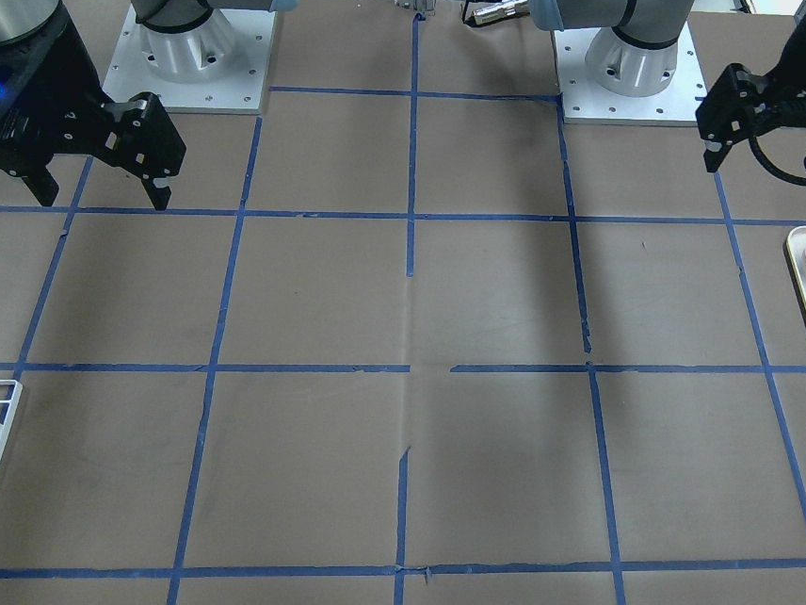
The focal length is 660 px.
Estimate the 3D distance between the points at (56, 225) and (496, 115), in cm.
67.9
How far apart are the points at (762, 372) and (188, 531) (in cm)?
73.7
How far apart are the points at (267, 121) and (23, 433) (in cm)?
54.9
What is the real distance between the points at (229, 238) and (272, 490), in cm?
36.6
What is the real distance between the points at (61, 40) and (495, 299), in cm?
61.1
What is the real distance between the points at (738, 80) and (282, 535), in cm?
65.3
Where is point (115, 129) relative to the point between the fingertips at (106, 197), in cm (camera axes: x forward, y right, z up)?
-7.6, 4.7, 3.9
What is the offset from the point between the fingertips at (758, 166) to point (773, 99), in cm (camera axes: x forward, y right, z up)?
-8.6, -2.8, 3.6
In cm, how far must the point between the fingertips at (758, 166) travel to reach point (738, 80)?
12.0
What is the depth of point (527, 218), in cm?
98.0
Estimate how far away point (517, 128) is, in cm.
106.4
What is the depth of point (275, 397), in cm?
82.7
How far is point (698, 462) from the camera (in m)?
0.812
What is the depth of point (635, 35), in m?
1.013
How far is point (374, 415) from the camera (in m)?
0.823
